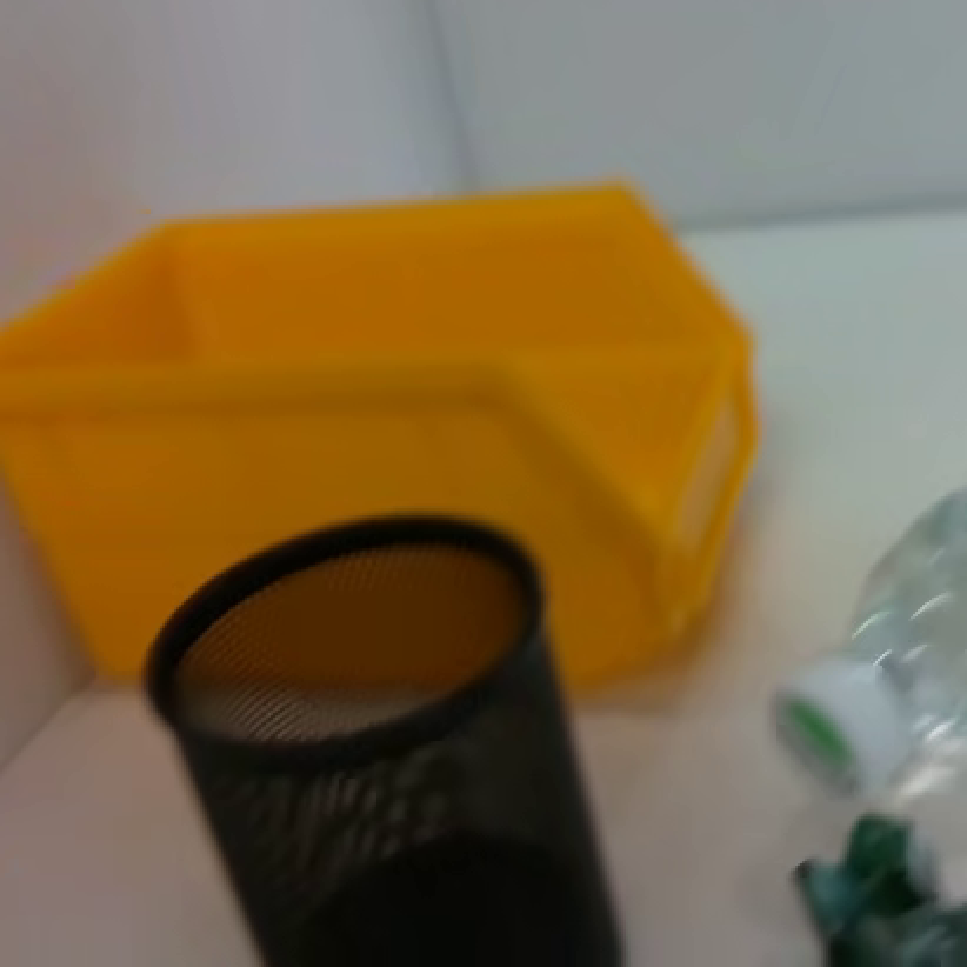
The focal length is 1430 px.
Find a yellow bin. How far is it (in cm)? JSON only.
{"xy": [255, 377], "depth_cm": 37.9}
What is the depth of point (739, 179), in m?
0.750
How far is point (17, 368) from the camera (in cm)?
43.3
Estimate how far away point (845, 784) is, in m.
0.332
